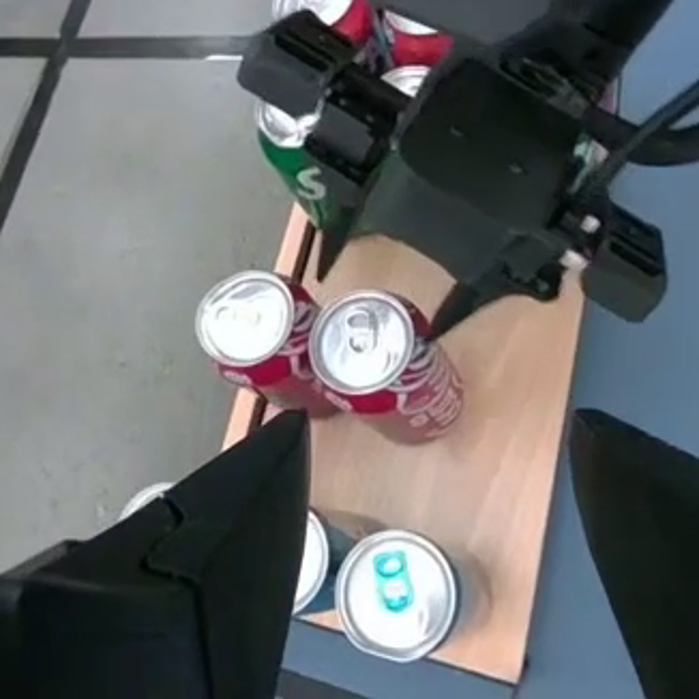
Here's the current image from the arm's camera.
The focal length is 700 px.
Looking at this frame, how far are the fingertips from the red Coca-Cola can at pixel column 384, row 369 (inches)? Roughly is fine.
9
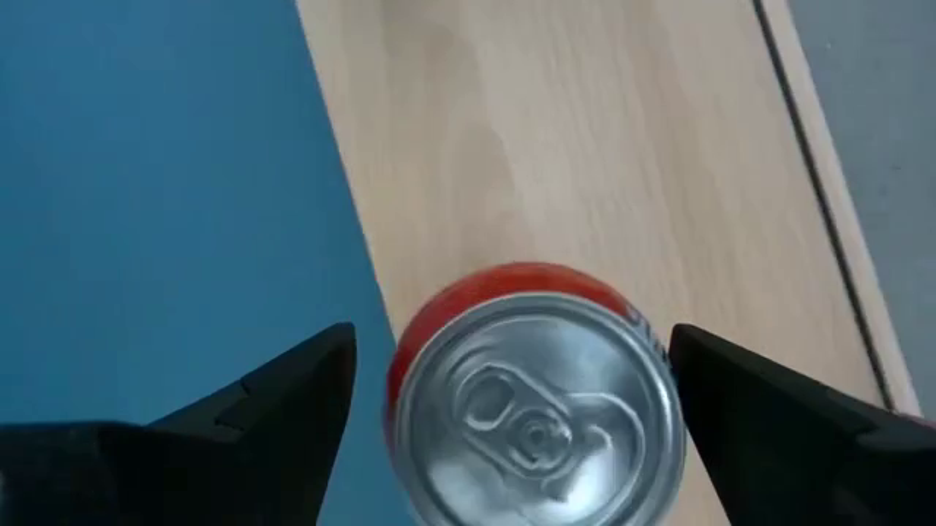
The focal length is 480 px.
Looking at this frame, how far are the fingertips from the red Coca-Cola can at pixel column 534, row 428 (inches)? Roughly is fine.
1
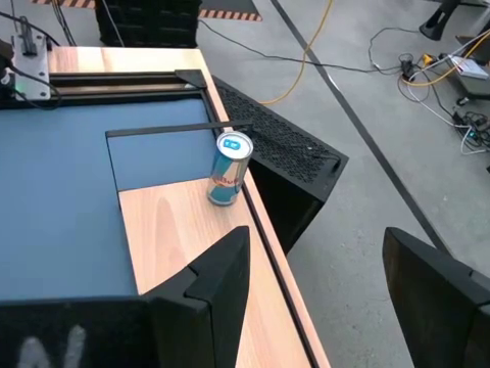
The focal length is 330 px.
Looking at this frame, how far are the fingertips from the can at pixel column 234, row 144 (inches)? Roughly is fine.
15
